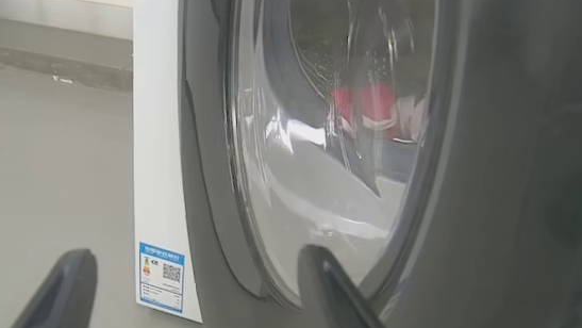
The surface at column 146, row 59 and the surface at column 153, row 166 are 13.5 cm apart.
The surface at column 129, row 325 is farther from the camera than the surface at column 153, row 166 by 10.9 cm.
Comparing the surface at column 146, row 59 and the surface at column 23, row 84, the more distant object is the surface at column 23, row 84.
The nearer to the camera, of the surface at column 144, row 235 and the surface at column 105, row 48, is the surface at column 144, row 235.
